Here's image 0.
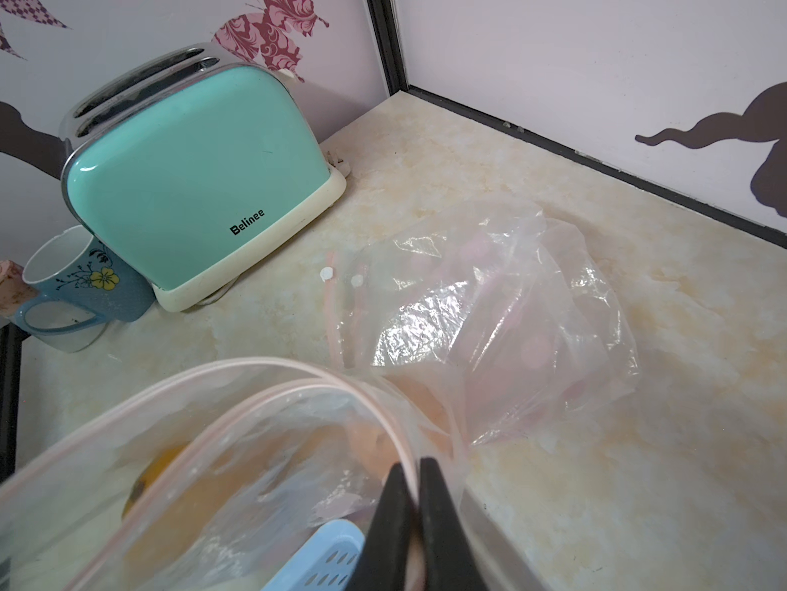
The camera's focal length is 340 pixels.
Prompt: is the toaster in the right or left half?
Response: left

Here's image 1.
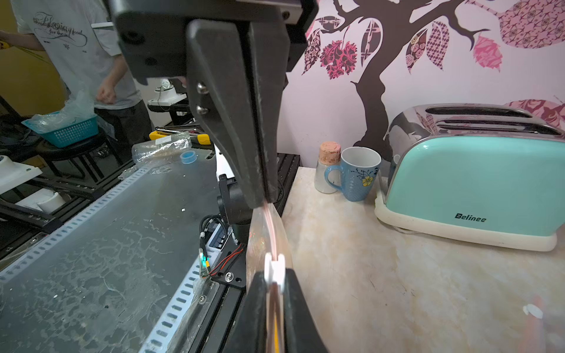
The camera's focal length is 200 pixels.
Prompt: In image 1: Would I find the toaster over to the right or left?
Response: right

